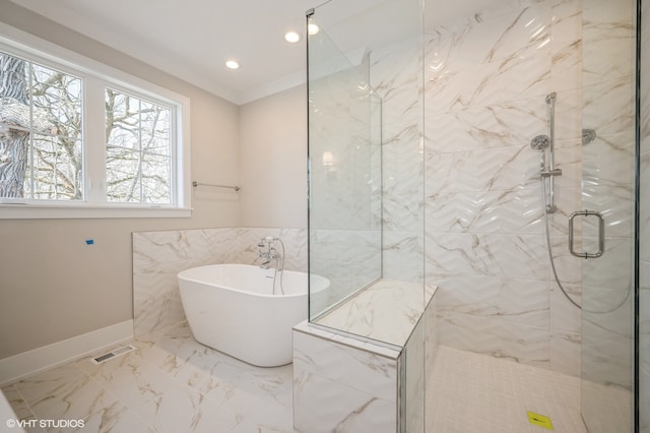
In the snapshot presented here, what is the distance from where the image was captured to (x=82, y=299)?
2029 mm

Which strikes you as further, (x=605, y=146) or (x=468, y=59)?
(x=468, y=59)

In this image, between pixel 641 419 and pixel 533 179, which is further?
pixel 533 179

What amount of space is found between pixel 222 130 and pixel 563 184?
326 cm

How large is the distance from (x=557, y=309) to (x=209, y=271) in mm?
2897

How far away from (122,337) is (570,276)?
11.4 feet

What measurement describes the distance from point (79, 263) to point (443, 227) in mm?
2878

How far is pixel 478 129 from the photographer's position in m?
1.97

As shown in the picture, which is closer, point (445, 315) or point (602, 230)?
point (602, 230)

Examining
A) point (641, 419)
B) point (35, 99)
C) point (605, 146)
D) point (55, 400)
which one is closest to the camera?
point (641, 419)

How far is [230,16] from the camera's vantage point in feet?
6.62

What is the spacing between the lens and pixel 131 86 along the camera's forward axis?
7.66 ft

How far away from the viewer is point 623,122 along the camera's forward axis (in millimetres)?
1185

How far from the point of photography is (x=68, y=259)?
76.9 inches

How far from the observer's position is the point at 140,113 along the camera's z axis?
251cm

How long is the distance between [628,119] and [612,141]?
0.11 m

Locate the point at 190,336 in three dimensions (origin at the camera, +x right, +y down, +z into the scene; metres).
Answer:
(-1.23, 1.10, 2.37)

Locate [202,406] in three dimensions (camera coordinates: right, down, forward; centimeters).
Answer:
(-71, 110, 151)

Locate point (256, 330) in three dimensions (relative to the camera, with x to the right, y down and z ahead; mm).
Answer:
(-487, 812, 1844)

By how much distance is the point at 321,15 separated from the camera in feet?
4.85

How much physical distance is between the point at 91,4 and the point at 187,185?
1.50 meters

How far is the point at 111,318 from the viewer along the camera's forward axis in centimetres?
218

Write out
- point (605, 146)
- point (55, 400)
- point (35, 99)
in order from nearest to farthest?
point (605, 146) < point (55, 400) < point (35, 99)
